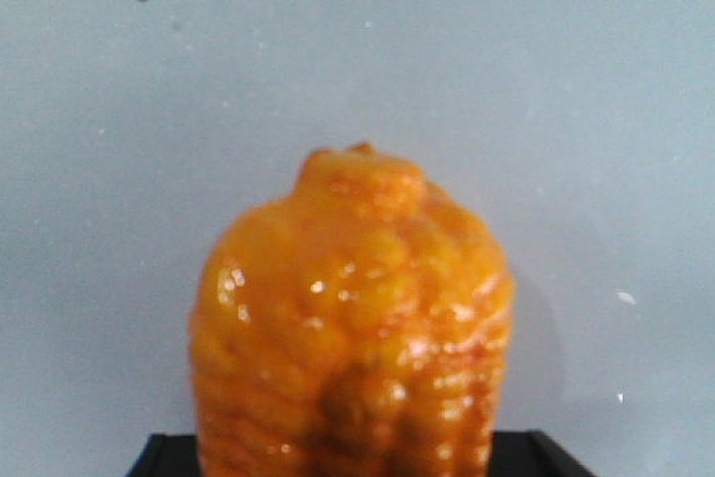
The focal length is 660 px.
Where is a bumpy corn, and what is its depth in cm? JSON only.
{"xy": [350, 320], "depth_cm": 7.8}
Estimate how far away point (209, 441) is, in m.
0.086
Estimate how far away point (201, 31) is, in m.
0.114
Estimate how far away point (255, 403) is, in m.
0.081
